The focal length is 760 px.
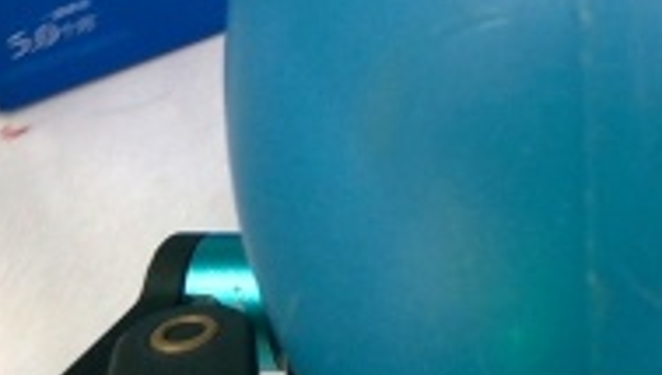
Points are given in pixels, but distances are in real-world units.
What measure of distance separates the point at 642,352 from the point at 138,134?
0.293m

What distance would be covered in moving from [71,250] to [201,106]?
0.076 meters

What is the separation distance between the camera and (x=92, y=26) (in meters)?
0.331

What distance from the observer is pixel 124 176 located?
315mm

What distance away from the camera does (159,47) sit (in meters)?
0.350

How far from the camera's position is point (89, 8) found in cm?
32.5

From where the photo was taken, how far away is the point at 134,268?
11.27 inches

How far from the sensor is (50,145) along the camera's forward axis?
1.091 feet

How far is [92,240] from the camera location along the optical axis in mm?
298

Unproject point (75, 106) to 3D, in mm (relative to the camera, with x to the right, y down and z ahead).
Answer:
(-103, -34, 344)

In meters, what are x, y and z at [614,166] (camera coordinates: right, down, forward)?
(0.019, -0.001, 0.050)

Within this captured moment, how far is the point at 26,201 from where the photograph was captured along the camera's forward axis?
31.5 cm

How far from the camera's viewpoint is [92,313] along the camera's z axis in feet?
0.913

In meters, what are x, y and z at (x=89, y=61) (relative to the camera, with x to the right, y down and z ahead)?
(-0.098, -0.053, 0.342)
